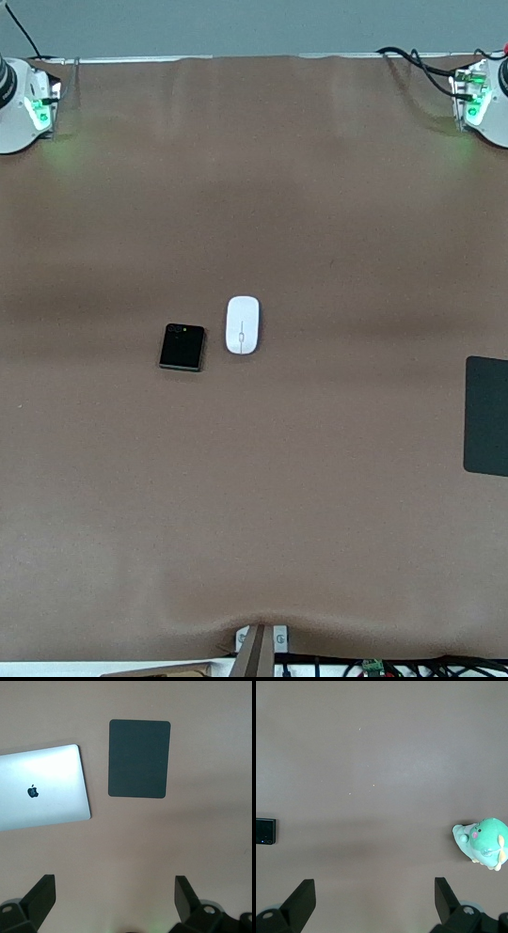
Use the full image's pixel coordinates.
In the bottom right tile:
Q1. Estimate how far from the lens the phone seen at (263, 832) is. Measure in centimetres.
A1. 65.8 cm.

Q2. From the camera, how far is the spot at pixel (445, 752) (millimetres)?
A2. 632 mm.

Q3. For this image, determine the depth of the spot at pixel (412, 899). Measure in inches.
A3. 26.9 in.

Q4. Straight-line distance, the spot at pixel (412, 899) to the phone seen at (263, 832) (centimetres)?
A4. 53.7 cm.

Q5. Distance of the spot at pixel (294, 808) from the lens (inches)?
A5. 26.2 in.

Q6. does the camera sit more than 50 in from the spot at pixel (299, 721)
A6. Nope.

